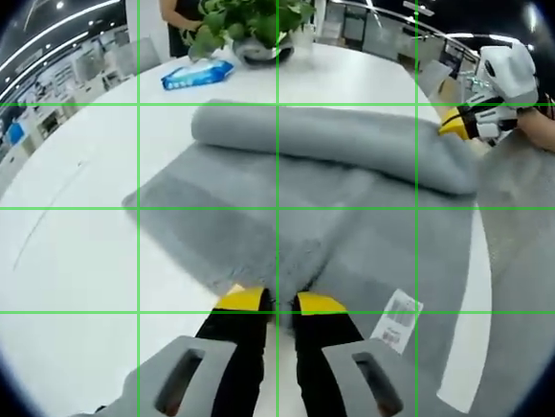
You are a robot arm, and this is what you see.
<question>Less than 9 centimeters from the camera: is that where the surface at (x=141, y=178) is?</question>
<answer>no</answer>
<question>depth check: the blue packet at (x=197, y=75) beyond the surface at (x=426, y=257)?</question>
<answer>yes</answer>
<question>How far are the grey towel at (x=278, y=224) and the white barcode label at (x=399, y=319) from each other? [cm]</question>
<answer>11.3 centimeters</answer>
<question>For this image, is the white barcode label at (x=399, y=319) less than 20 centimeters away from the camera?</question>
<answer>yes</answer>
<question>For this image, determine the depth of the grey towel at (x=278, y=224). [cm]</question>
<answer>14.8 centimeters</answer>
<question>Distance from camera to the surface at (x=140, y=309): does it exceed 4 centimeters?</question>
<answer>yes</answer>
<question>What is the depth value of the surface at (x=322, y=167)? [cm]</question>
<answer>19.5 centimeters</answer>
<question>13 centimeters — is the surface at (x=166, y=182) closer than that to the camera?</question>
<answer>no</answer>
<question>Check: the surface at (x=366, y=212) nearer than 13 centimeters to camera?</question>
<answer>no</answer>
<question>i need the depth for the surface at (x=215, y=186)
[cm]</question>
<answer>17.2 centimeters</answer>
